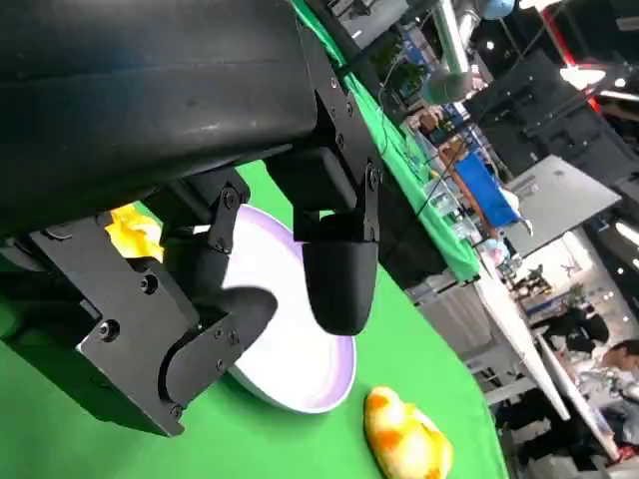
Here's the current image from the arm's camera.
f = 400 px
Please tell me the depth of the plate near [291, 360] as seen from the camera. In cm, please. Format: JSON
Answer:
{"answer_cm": 34.1}
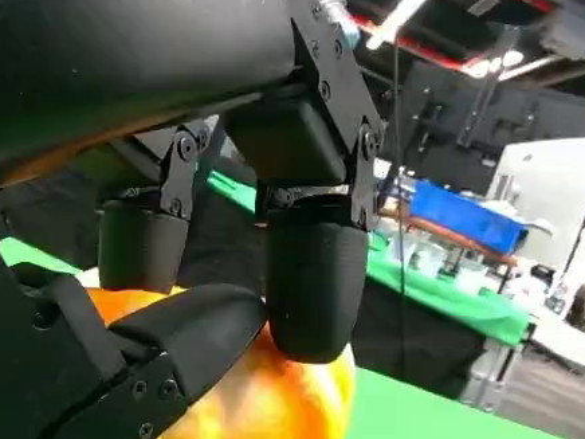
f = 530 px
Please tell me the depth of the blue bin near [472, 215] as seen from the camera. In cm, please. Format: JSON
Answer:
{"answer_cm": 107.7}
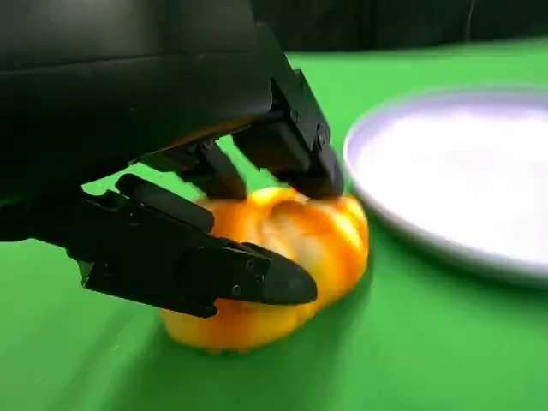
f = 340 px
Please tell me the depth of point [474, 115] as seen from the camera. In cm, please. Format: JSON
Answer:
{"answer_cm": 28.0}
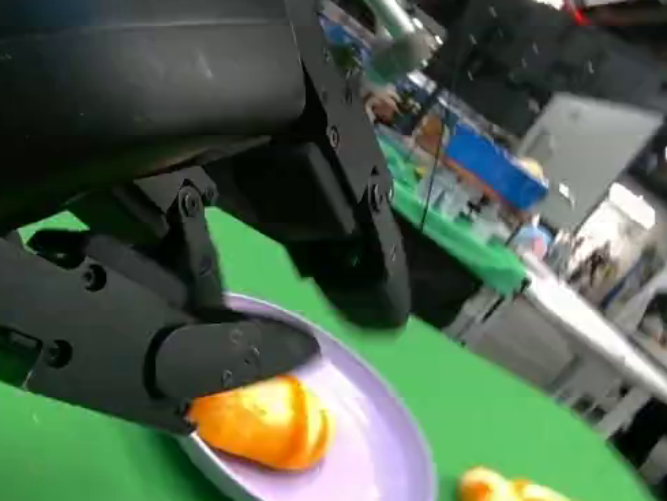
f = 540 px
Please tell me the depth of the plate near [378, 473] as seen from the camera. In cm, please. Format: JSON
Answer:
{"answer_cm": 34.6}
